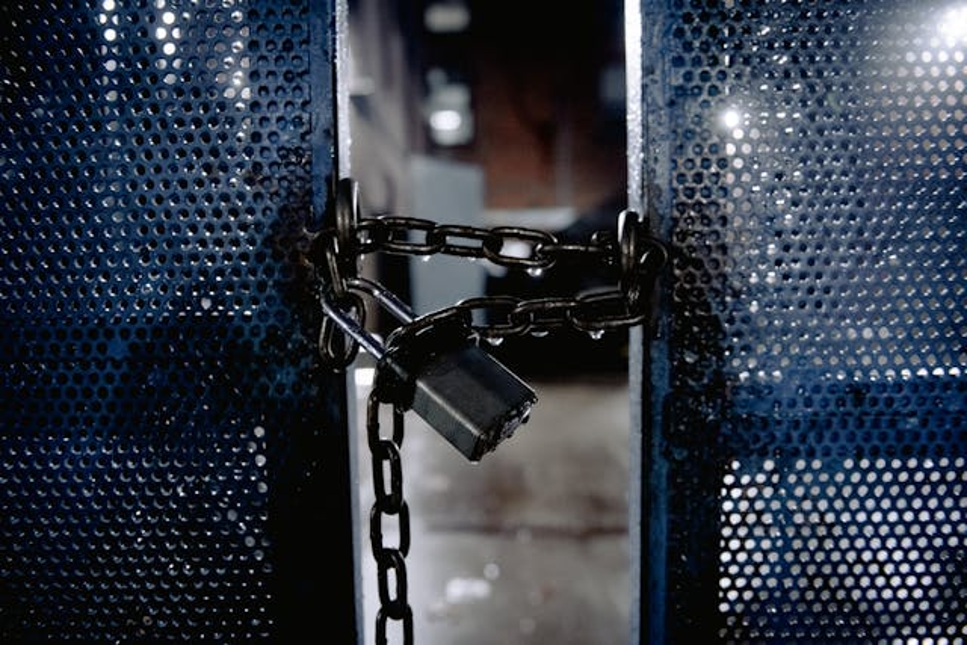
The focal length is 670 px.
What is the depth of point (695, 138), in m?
0.44
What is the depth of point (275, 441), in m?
0.47
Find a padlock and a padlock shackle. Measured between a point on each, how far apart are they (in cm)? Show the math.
Padlock: at (443, 376), depth ≈ 37.7 cm
Padlock shackle: at (383, 298), depth ≈ 39.4 cm
Offset in the image plane ≈ 5.8 cm
Depth offset = 39.4 - 37.7 = 1.7 cm
Straight-line distance = √(offset in the image plane² + depth offset²) = √(5.8² + 1.7²) = 6.0 cm
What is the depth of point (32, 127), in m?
0.45
